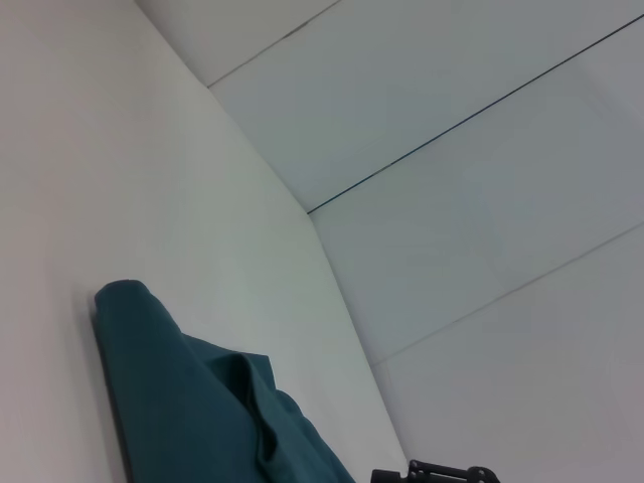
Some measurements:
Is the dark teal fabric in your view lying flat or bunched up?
Bunched up

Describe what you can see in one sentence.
A dark teal piece of fabric is in front of a plain pale wall, with large whitish panels separated by thin seams to the right and a small black object at the bottom edge.

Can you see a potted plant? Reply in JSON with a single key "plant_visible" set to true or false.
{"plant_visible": false}

The point seen at (192, 413) — depth?
From the viewpoint of this photo, the point seen at (192, 413) is 327 mm away.

